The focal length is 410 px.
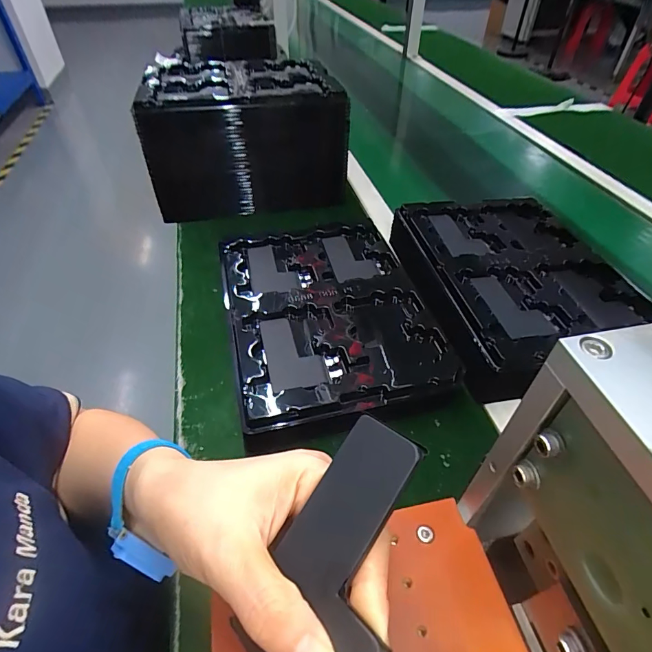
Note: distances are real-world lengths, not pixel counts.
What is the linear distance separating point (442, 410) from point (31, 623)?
33.9 centimetres

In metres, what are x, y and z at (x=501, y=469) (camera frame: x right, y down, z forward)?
(0.081, 0.066, 0.187)

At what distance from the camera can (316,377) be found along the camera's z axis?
0.385m

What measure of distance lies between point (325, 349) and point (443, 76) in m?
1.147

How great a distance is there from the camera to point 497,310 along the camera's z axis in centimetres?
42.1

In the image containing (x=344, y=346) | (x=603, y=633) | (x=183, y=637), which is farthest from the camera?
(x=344, y=346)

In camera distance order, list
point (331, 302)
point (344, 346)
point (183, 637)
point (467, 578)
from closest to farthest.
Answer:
point (467, 578) → point (183, 637) → point (344, 346) → point (331, 302)

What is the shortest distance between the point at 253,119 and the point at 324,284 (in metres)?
0.368

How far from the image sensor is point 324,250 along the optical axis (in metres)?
0.528

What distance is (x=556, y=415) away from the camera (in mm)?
148

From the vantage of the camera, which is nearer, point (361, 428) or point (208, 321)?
point (361, 428)

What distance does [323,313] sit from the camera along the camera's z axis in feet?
1.461

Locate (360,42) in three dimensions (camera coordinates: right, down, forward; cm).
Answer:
(14.4, -117.5, 168.1)

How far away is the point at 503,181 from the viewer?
77.5 cm

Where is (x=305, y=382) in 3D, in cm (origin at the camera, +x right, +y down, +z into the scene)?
(-1.9, 5.3, 37.8)

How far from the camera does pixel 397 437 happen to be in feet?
0.527

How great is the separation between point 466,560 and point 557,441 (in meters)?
0.101

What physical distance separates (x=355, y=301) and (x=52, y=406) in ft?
0.976

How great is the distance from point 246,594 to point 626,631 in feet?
0.400

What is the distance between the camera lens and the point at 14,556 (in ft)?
0.552

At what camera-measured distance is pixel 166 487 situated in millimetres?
180

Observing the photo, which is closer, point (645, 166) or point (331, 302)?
point (331, 302)

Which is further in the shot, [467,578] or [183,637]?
[183,637]
